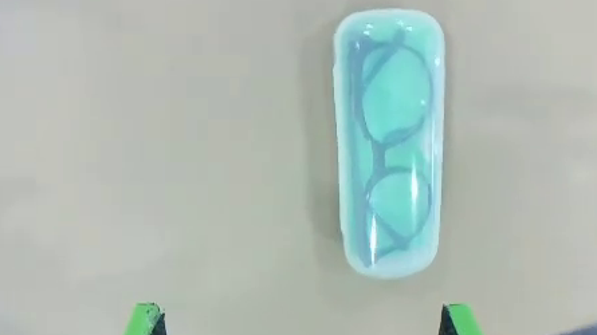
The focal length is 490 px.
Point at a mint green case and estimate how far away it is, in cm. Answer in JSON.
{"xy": [388, 50], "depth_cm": 25.2}
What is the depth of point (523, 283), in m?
0.353
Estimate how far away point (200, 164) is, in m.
0.291
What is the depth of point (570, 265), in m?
0.353
